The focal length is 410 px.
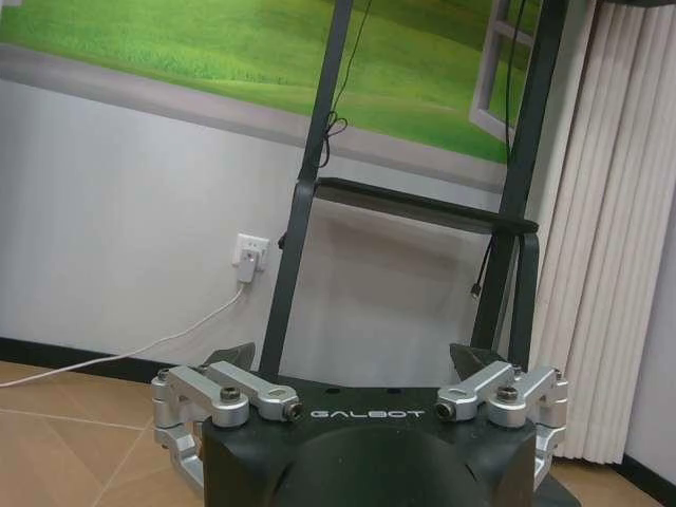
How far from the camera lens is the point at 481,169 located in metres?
1.161

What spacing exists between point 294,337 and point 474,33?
3.201 feet

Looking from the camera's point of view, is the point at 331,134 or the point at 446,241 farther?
the point at 446,241

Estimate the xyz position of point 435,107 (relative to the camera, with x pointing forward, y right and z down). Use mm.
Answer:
(1132, 285, -413)

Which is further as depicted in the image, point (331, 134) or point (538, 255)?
point (331, 134)

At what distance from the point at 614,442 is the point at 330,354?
2.578ft

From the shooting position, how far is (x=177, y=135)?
1.054m

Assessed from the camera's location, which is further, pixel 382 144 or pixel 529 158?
pixel 382 144

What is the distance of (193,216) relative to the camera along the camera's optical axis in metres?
1.073

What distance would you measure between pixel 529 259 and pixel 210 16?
977mm

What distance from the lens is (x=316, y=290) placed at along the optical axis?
112.6 cm

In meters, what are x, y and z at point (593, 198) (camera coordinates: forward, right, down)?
(1.053, 0.671, -0.152)

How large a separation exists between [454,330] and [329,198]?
1.758 feet

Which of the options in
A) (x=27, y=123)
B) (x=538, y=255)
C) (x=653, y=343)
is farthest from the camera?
(x=653, y=343)

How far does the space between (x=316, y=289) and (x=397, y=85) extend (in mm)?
598

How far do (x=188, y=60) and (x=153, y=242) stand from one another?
0.473m

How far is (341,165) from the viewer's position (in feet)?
3.649

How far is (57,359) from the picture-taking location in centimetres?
104.7

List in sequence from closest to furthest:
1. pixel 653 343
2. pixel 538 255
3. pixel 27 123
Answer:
pixel 538 255 < pixel 27 123 < pixel 653 343

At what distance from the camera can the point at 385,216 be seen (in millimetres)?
1130

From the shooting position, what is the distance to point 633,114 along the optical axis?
1.058 metres

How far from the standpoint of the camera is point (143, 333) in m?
1.077

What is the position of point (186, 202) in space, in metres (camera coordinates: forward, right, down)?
(1.069, -0.377, -0.142)
